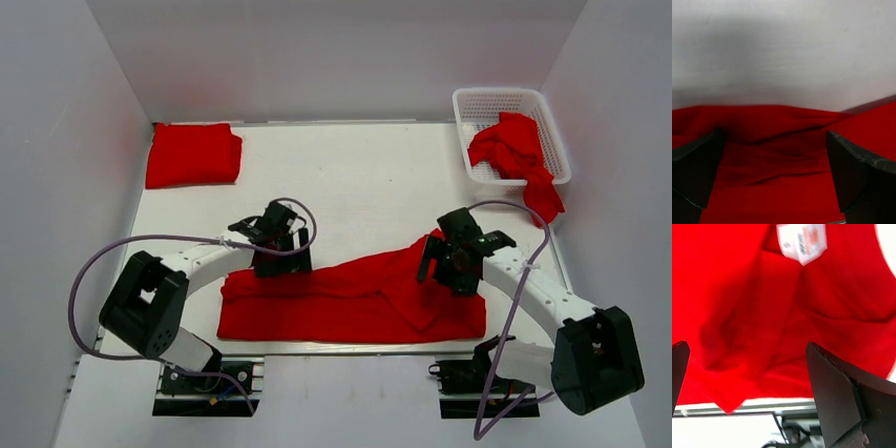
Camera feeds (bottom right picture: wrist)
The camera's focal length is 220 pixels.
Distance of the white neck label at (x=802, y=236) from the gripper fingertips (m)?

About 0.080 m straight-line.

